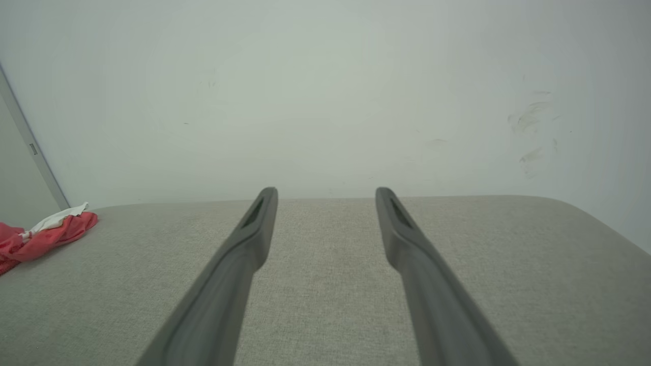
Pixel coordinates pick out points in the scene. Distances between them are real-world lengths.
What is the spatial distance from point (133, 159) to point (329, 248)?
74.3cm

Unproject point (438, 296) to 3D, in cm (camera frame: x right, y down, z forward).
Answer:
(2.9, 3.0, 6.3)

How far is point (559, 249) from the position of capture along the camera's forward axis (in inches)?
12.16

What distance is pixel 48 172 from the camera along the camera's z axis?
0.819 metres

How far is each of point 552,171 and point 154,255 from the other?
841mm

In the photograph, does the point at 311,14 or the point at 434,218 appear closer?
the point at 434,218

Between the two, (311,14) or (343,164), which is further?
(343,164)

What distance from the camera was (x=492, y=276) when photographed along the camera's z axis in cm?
27.8

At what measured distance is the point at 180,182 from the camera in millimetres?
755

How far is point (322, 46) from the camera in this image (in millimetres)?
554

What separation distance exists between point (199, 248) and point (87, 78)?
0.689 m

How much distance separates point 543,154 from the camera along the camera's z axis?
567 mm

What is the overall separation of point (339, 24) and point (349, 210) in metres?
0.401

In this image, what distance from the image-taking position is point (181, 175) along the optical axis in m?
0.744

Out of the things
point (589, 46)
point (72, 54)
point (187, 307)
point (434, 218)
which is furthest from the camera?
point (72, 54)

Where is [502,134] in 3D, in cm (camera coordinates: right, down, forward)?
(41.0, -10.6, 56.6)

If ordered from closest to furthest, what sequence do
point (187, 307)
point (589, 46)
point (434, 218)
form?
point (187, 307)
point (434, 218)
point (589, 46)

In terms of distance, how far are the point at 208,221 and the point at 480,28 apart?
0.663 m

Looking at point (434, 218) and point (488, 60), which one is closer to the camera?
point (434, 218)

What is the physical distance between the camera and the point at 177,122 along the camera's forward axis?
2.234 feet

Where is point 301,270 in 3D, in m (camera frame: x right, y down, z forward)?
(-0.029, 0.112, 0.309)

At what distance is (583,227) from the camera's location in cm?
35.0

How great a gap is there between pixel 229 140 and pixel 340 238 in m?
0.464
